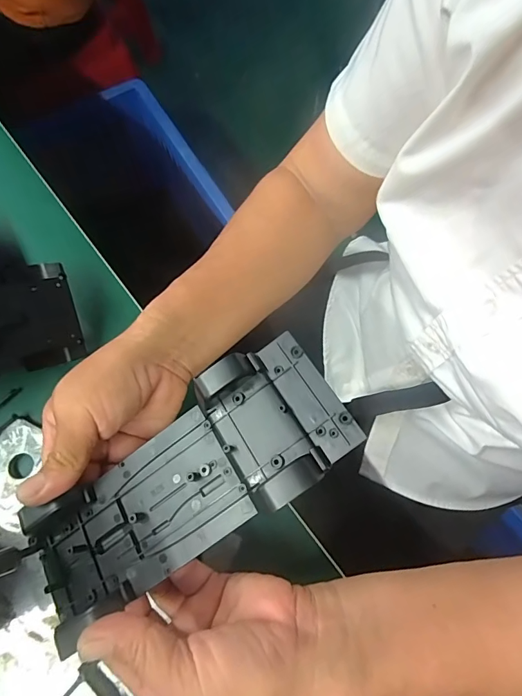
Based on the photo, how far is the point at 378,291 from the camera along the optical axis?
1.562 ft

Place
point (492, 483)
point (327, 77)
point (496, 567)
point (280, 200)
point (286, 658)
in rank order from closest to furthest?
point (286, 658) → point (496, 567) → point (280, 200) → point (492, 483) → point (327, 77)

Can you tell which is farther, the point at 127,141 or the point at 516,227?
the point at 127,141

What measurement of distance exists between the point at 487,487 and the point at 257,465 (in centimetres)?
34.6

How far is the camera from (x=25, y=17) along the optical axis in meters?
0.719

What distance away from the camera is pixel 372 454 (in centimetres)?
48.4

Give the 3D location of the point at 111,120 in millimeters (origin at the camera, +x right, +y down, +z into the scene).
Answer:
(-310, -474, 864)

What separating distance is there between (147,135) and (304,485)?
94.9 cm

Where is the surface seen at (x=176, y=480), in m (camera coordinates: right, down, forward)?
(-0.047, 0.073, 0.229)

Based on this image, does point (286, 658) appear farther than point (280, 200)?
No

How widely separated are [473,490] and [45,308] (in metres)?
0.450

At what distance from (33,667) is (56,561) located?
0.307ft

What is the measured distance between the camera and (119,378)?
0.786ft

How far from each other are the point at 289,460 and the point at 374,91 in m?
0.228

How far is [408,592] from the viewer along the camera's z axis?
0.237 m

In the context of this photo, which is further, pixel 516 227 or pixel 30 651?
pixel 30 651

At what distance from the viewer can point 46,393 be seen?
332 millimetres

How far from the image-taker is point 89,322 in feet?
1.173

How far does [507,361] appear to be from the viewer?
0.840 ft

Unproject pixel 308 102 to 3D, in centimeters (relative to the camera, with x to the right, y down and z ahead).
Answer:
(20.4, -105.4, 178.0)

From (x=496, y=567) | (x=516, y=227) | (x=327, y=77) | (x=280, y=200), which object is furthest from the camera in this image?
(x=327, y=77)

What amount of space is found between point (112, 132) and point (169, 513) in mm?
898

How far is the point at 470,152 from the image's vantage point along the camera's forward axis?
0.729 feet
